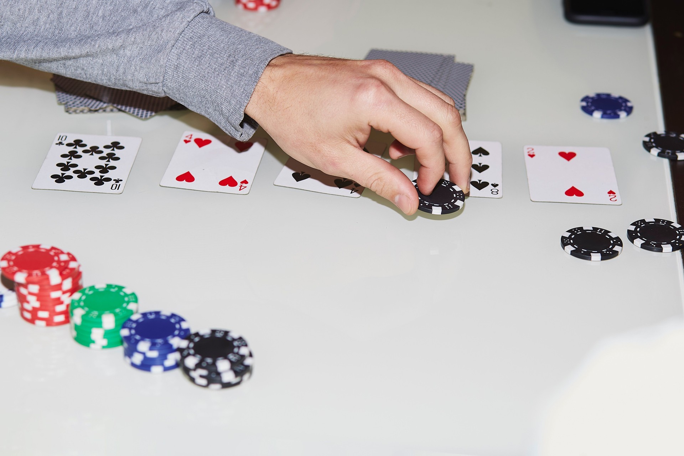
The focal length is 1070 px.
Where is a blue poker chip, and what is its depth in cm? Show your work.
Pixel: (154, 331)
Edges: (120, 333), (189, 328)
Size in pixels = sqrt((189 - 120)**2 + (333 - 328)**2) = 69 px
True size ~ 3.9 cm
Depth = focal length * true size / size in pixels = 1070 * 3.9 / 69 = 60.5 cm
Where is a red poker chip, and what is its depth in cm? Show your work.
Pixel: (51, 290)
Edges: (17, 293), (82, 284)
Size in pixels = sqrt((82 - 17)**2 + (293 - 284)**2) = 66 px
True size ~ 3.7 cm
Depth = focal length * true size / size in pixels = 1070 * 3.7 / 66 = 60.0 cm
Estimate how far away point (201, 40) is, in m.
0.731
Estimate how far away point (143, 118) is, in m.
0.810
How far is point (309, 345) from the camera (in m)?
0.613
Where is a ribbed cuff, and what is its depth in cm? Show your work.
Pixel: (218, 72)
Edges: (205, 13), (237, 139)
Size in pixels = sqrt((237 - 205)**2 + (139 - 13)**2) = 130 px
True size ~ 8.9 cm
Depth = focal length * true size / size in pixels = 1070 * 8.9 / 130 = 73.3 cm
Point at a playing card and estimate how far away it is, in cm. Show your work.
Pixel: (321, 177)
Edges: (273, 183), (381, 156)
Size in pixels = sqrt((381 - 273)**2 + (183 - 156)**2) = 111 px
True size ~ 7.8 cm
Depth = focal length * true size / size in pixels = 1070 * 7.8 / 111 = 75.2 cm
